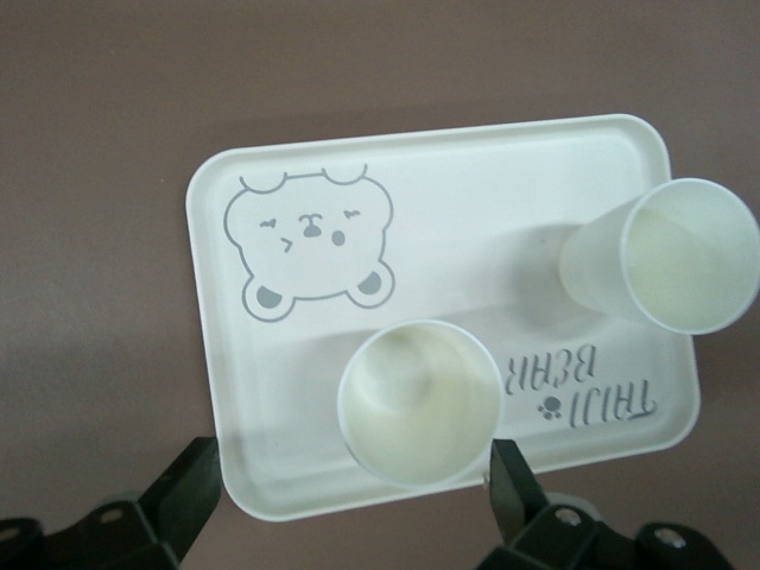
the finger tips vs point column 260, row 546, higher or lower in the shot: higher
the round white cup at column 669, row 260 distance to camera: 11 inches
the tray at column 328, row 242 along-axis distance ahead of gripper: 5 inches
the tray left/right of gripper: left
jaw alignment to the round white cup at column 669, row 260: right 7 inches, up 3 inches
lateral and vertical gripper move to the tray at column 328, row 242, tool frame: left 1 inch, up 3 inches
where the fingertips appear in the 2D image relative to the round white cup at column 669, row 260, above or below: below
